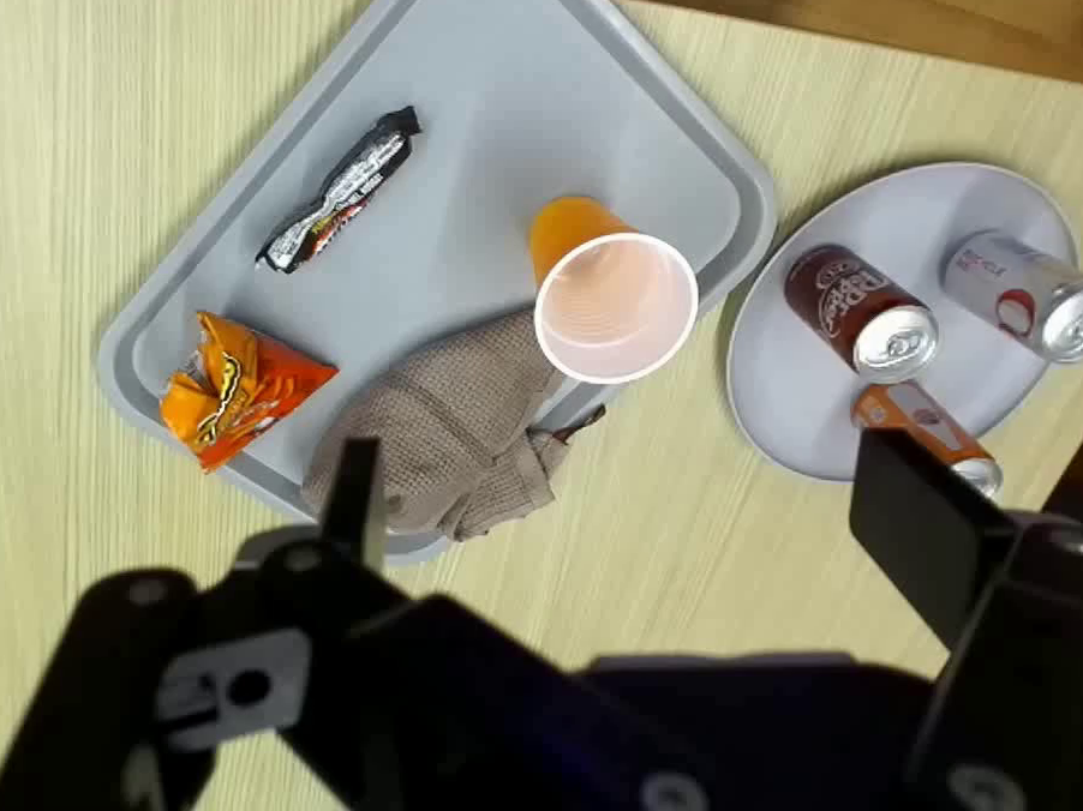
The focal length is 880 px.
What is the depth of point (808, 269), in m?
0.603
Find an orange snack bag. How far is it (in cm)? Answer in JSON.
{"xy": [246, 380], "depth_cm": 54.8}
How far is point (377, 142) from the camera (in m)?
0.520
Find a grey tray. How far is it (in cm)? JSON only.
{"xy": [491, 41], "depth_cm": 52.6}
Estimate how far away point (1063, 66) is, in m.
1.335
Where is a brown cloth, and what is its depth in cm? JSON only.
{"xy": [449, 407], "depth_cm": 60.7}
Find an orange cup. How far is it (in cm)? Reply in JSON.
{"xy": [615, 314], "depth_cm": 55.6}
